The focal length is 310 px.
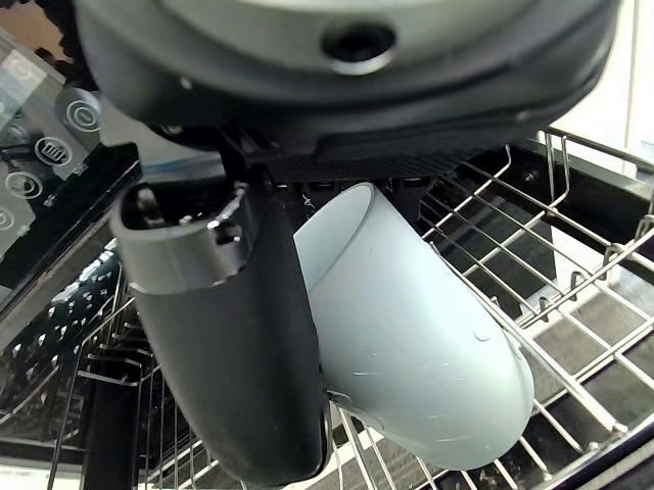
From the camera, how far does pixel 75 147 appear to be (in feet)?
0.510

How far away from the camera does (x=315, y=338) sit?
0.284 feet

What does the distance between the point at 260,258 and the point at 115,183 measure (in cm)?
15.2

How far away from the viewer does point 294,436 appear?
0.277ft

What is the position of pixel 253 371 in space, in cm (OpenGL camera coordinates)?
(-1.6, -2.6, -7.0)

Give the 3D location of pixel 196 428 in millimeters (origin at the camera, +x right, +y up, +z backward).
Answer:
(-33, -44, -78)

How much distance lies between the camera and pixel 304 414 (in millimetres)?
84

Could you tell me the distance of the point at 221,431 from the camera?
0.253 ft

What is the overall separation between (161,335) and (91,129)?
14.6 centimetres

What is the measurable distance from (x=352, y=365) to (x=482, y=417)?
54mm

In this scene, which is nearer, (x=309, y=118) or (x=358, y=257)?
(x=309, y=118)

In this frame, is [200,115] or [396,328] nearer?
[200,115]

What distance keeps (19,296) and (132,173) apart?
0.105m

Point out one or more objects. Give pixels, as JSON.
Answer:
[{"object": "pale grey cup", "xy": [409, 337]}]

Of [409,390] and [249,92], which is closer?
[249,92]

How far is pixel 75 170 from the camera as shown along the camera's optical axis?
160 millimetres

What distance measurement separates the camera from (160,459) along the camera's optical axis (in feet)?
1.208

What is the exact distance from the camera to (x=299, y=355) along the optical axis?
0.257 ft
